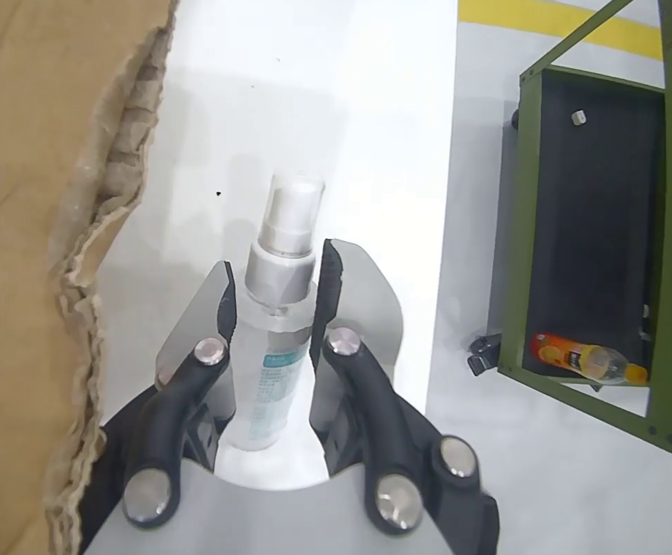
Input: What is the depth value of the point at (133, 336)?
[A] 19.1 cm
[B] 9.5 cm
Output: A
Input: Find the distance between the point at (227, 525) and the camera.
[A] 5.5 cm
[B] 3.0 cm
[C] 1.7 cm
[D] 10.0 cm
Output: A
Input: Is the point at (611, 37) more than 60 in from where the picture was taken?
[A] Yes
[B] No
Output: B
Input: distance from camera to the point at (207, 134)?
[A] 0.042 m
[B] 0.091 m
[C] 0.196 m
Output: C
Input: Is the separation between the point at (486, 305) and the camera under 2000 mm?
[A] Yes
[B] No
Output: A
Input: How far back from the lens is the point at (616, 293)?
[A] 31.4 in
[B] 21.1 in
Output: A
